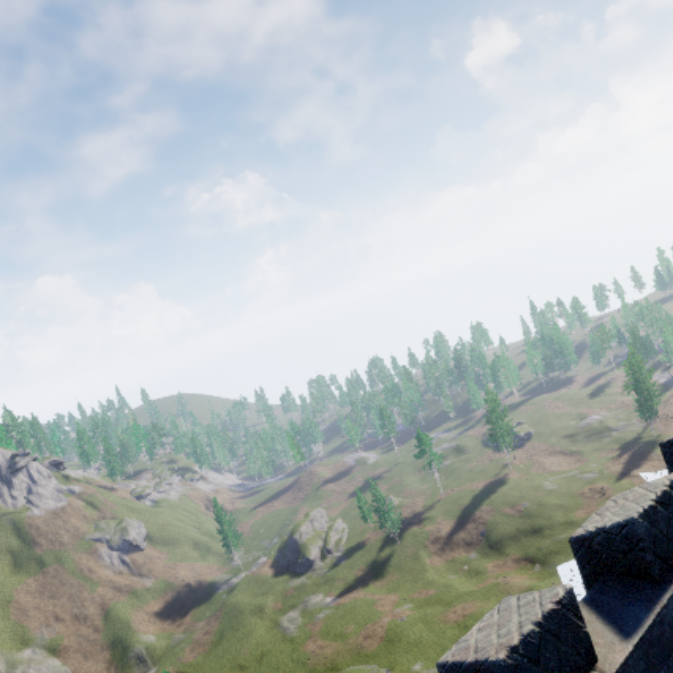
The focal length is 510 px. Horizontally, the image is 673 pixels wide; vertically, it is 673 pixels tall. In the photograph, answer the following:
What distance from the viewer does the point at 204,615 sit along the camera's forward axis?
75.7m

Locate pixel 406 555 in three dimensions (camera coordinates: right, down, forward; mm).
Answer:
(10310, 31491, 72313)

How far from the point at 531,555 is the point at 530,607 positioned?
220 ft

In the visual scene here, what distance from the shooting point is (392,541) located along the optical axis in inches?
3007

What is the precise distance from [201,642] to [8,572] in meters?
34.8

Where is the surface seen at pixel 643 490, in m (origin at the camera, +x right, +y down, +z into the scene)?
(4.54, 2.28, 7.28)

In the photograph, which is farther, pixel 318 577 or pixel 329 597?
pixel 318 577

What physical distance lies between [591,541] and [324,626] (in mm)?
62952

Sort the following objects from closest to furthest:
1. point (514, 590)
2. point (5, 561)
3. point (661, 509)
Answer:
point (661, 509) < point (514, 590) < point (5, 561)

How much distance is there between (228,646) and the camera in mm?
64738

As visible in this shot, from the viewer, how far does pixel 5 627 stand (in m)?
71.8

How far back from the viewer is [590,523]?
7.41 metres

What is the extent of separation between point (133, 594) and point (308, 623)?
33235mm

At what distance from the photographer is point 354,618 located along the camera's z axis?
2385 inches

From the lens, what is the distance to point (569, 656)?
214 inches

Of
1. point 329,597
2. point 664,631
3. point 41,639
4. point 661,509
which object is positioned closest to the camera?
point 664,631

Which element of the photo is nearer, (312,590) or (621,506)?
(621,506)

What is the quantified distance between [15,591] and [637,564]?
94259 mm

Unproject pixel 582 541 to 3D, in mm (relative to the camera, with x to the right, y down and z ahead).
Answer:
(3594, 2987, 7236)

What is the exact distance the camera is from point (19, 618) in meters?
73.7

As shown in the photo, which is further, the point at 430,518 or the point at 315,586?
the point at 430,518

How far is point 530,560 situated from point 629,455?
25.4 m

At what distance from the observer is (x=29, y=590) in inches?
3077
